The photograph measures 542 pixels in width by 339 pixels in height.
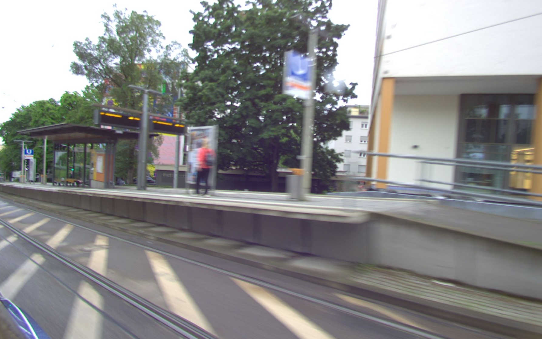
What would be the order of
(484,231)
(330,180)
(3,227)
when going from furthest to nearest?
(330,180) → (3,227) → (484,231)

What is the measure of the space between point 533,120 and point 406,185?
672cm

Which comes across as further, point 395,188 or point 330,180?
point 330,180

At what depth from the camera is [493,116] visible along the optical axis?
18.6 metres

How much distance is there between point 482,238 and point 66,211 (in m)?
16.6

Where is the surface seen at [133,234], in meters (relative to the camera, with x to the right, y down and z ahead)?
(-4.46, 2.03, 9.67)

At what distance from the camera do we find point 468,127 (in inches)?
637

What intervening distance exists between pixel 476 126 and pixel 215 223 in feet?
51.9

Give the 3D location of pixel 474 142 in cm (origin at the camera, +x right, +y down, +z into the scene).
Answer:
(1071, -138, 1605)

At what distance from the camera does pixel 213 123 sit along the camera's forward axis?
74.0 ft

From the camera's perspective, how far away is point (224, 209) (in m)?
10.2

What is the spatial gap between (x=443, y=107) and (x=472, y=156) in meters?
3.08

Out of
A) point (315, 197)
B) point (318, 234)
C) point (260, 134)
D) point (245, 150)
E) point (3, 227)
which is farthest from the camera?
point (315, 197)

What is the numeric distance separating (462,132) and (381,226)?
1401 centimetres

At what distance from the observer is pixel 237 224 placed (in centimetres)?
593

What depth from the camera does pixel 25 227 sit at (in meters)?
12.8

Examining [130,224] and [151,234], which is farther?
[130,224]

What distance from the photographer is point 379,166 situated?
17298 millimetres

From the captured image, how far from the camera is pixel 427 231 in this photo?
16.8 ft

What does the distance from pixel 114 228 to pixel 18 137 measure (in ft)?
223

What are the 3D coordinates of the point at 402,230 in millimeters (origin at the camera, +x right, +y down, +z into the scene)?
(2126, 970, 4904)

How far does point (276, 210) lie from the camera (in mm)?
9161

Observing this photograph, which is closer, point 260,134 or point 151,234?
point 151,234
